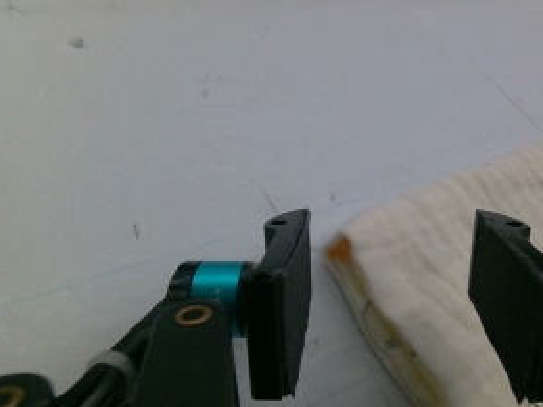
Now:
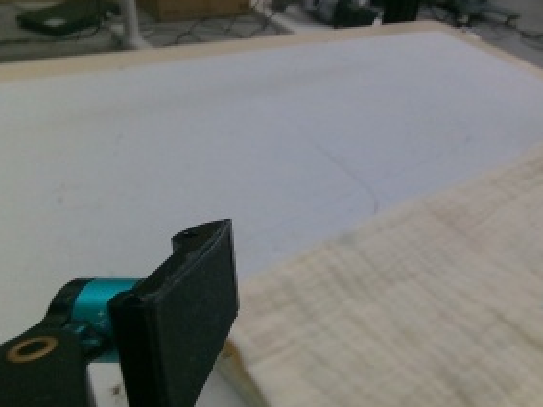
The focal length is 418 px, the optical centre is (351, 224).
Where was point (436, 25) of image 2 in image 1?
out of view
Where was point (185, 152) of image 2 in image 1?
[338, 59]
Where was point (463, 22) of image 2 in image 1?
out of view
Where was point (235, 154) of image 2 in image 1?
[393, 72]
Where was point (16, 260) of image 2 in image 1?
[161, 157]
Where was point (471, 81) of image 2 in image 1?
out of view
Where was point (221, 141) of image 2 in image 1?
[377, 53]
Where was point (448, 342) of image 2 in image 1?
out of view
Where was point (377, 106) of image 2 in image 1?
out of view
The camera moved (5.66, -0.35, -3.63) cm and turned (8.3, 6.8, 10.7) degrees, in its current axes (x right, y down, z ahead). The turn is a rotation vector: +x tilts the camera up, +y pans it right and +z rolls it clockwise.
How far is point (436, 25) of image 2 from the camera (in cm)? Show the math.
Same point in image 1: out of view, so can't triangulate
Depth by eye ≈ 60.4 cm
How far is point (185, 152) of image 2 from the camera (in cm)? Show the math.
Same point in image 1: (338, 59)
Lens distortion: small
Without the rotation = (338, 59) rotated by (-8.3, -6.8, -10.7) degrees = (266, 133)
Parallax in x = 266 − 185 = 81 px
Pixels from centre = 266 − 351 = -85 px
Depth = (focal length × move right − pixels from centre × move ahead) / parallax = (418 × 5.66 − (-85) × (-3.63)) / 81 = (2365.88 − 308.55) / 81 = 2057.33 / 81 = 25.4 cm
